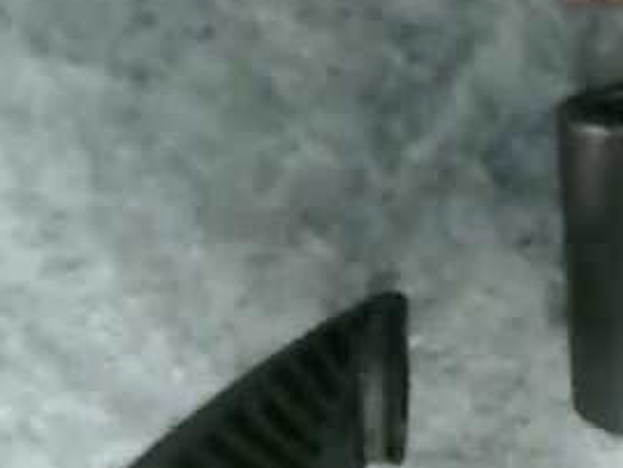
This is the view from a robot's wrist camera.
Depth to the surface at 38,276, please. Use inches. 5.1 inches
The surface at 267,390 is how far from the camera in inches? 4.3 inches
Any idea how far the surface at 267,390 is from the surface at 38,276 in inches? 1.4 inches
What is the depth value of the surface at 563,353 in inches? 4.7 inches
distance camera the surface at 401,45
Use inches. 4.3 inches
